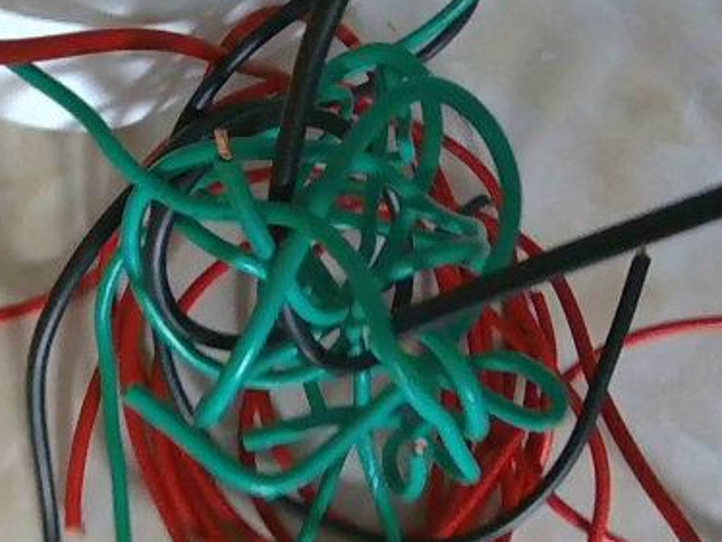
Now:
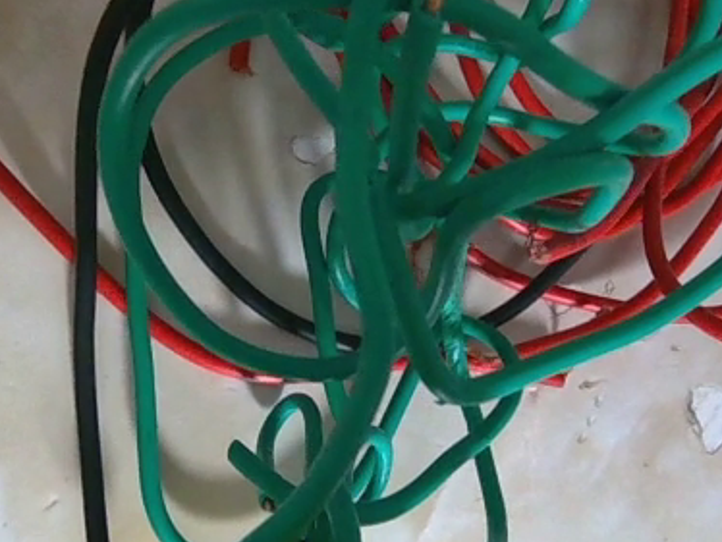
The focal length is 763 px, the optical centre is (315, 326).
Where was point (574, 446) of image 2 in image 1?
out of view
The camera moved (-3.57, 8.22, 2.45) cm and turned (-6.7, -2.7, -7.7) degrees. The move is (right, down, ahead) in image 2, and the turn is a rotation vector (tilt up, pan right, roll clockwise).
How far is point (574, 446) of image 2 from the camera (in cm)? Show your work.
Same point in image 1: out of view, so can't triangulate
Depth ≈ 14.2 cm
